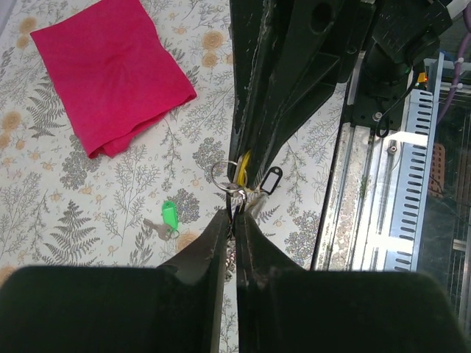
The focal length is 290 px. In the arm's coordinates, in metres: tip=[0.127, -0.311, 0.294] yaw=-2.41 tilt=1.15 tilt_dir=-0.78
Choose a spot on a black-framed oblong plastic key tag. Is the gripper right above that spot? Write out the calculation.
Black-framed oblong plastic key tag: at (272, 179)
Going straight down, the gripper lands at: (259, 244)
Error right in the picture ~ 0.022 m
Error up in the picture ~ 0.095 m
Picture right, in the arm's axes = (cos(yaw), sin(yaw)) = (cos(-2.41), sin(-2.41)) = (-0.744, -0.668)
Picture up, in the arm's axes = (-sin(yaw), cos(yaw)) = (0.668, -0.744)
Move = error right * picture right + error up * picture up = 0.022 * (-0.744, -0.668) + 0.095 * (0.668, -0.744) = (0.047, -0.085) m
New position = tip + move = (0.127, -0.311) + (0.047, -0.085) = (0.174, -0.396) m
Length of the move = sqrt(0.047**2 + (-0.085)**2) = 0.097 m
Lined up (within 0.02 m)? 0.097 >= 0.02, so no
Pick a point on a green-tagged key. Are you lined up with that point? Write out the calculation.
Green-tagged key: at (169, 209)
Going straight down, the gripper lands at: (259, 244)
Error right in the picture ~ -0.138 m
Error up in the picture ~ 0.055 m
Picture right, in the arm's axes = (cos(yaw), sin(yaw)) = (cos(-2.41), sin(-2.41)) = (-0.744, -0.668)
Picture up, in the arm's axes = (-sin(yaw), cos(yaw)) = (0.668, -0.744)
Move = error right * picture right + error up * picture up = -0.138 * (-0.744, -0.668) + 0.055 * (0.668, -0.744) = (0.139, 0.051) m
New position = tip + move = (0.127, -0.311) + (0.139, 0.051) = (0.266, -0.260) m
Length of the move = sqrt(0.139**2 + 0.051**2) = 0.148 m
Lined up (within 0.02 m)? 0.148 >= 0.02, so no
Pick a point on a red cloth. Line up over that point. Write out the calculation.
Red cloth: at (116, 80)
Going straight down, the gripper lands at: (259, 244)
Error right in the picture ~ -0.241 m
Error up in the picture ~ 0.278 m
Picture right, in the arm's axes = (cos(yaw), sin(yaw)) = (cos(-2.41), sin(-2.41)) = (-0.744, -0.668)
Picture up, in the arm's axes = (-sin(yaw), cos(yaw)) = (0.668, -0.744)
Move = error right * picture right + error up * picture up = -0.241 * (-0.744, -0.668) + 0.278 * (0.668, -0.744) = (0.365, -0.046) m
New position = tip + move = (0.127, -0.311) + (0.365, -0.046) = (0.492, -0.357) m
Length of the move = sqrt(0.365**2 + (-0.046)**2) = 0.368 m
Lined up to begin with (within 0.02 m)? 0.368 >= 0.02, so no
